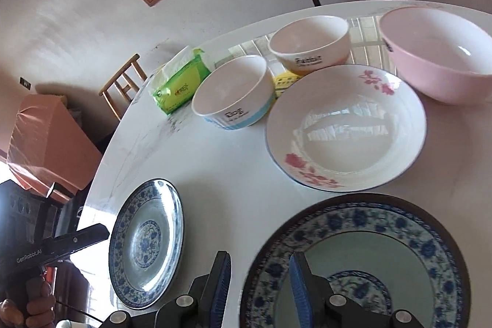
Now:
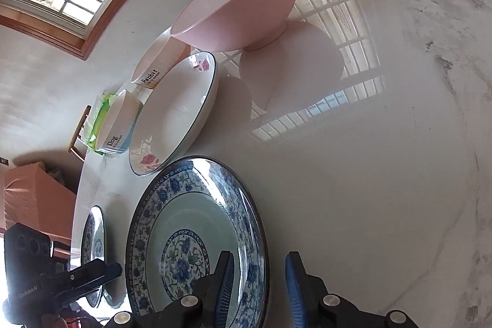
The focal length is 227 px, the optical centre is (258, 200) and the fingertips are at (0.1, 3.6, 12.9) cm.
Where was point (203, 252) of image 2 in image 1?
[387, 302]
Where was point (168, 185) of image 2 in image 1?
[348, 215]
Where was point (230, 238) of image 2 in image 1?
[427, 297]
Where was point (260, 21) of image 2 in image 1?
[473, 97]
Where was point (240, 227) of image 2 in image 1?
[440, 288]
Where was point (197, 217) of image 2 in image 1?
[386, 264]
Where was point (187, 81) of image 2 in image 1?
[351, 89]
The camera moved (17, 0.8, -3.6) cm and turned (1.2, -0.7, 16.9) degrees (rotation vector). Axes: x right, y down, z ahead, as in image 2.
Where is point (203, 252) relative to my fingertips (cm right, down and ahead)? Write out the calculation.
Match in image 1: (387, 302)
Lens distortion: too large to triangulate
Depth ≈ 18.0 cm
Right of the camera ≈ -4.5 cm
Down from the camera ≈ 4.3 cm
Offset = (right, down, depth) - fingertips = (-4.5, 4.3, 18.0) - (0.1, 3.6, 12.9) = (-4.6, 0.7, 5.1) cm
Would closing now pinch that exact spot? no
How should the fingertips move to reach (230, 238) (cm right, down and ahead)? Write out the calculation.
Match in image 1: (427, 297)
Lens distortion: too large to triangulate
Depth ≈ 16.5 cm
Right of the camera = (x - centre x) · depth / focal length = (230 - 258) · 16.5 / 227 = -2.0 cm
Down from the camera = (y - centre y) · depth / focal length = (238 - 200) · 16.5 / 227 = 2.8 cm
Offset = (right, down, depth) - fingertips = (-2.0, 2.8, 16.5) - (0.1, 3.6, 12.9) = (-2.1, -0.8, 3.6) cm
Would closing now pinch that exact spot? no
